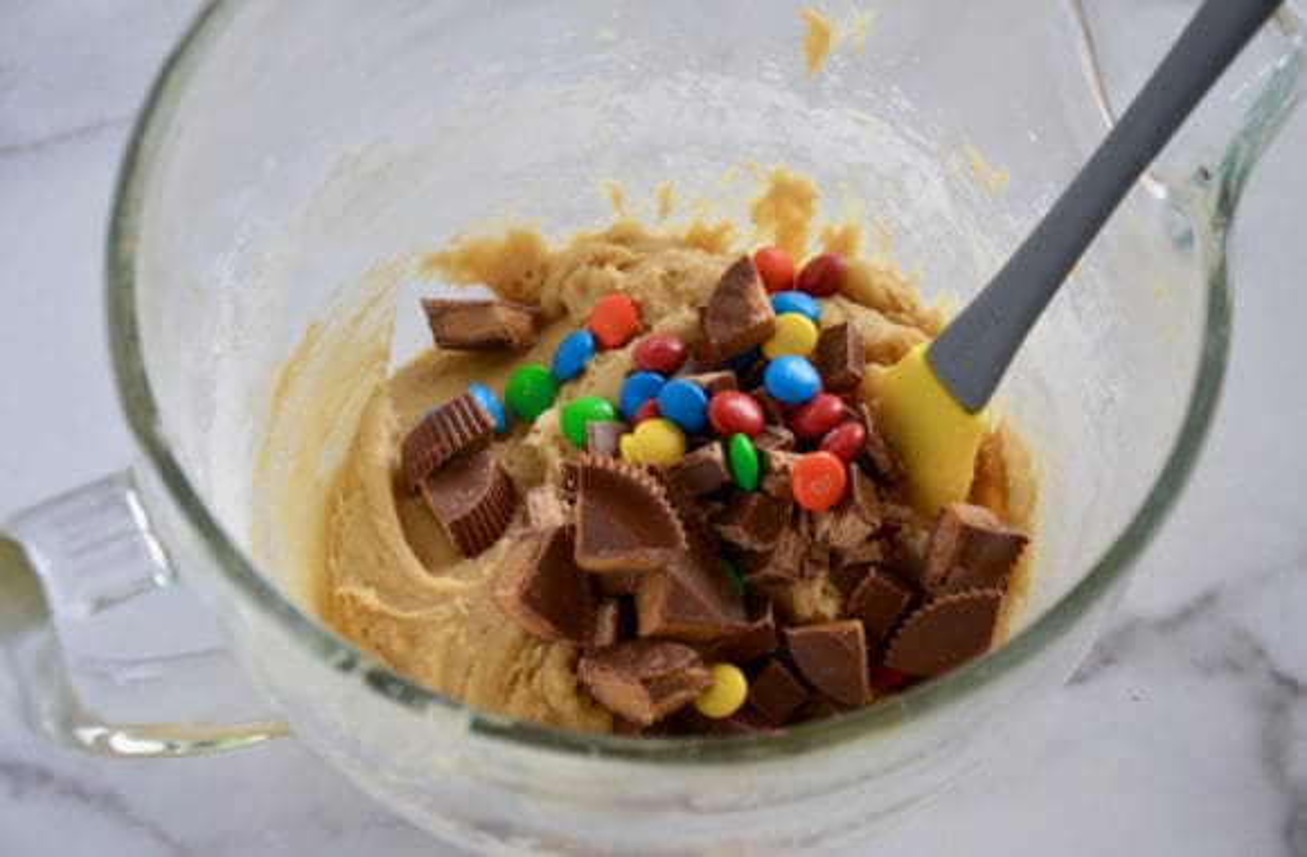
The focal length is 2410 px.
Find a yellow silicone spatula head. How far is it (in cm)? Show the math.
Location: (927, 431)
Edge pixels: (902, 359), (954, 501)
Apparent size = √((954 - 902)² + (501 - 359)²) = 151 px
True size ≈ 3.6 cm
Distance = focal length × true size / apparent size = 2410 × 3.6 / 151 = 57.5 cm
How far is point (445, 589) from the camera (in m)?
0.557
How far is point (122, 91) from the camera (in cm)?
69.6
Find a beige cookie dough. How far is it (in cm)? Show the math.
Location: (399, 531)
Edge pixels: (318, 605), (846, 233)
Apparent size = √((846 - 318)² + (605 - 233)²) = 646 px
True size ≈ 15.8 cm
Distance = focal length × true size / apparent size = 2410 × 15.8 / 646 = 58.9 cm
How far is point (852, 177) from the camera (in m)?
0.629
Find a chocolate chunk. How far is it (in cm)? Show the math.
Location: (643, 677)
Edge pixels: (582, 679), (710, 677)
Apparent size = √((710 - 582)² + (679 - 677)²) = 128 px
True size ≈ 2.8 cm
Distance = focal length × true size / apparent size = 2410 × 2.8 / 128 = 52.7 cm
